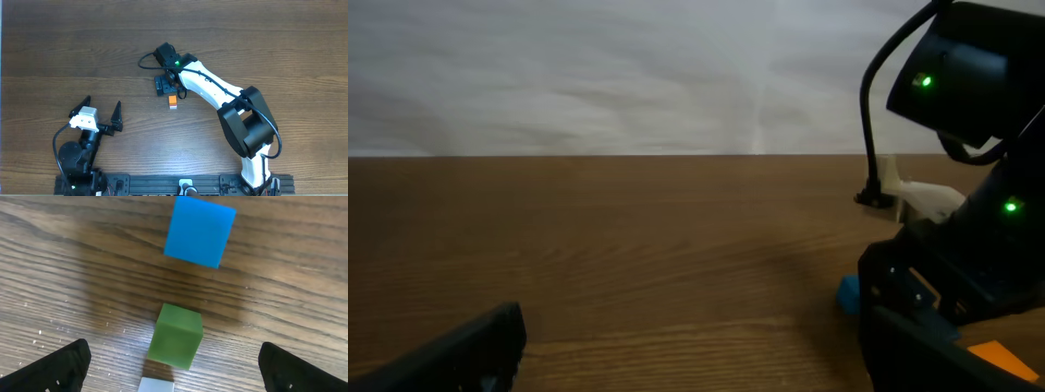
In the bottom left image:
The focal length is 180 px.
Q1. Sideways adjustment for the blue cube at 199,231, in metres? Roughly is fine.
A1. right: 0.01

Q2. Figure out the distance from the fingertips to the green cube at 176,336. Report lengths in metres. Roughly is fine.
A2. 0.01

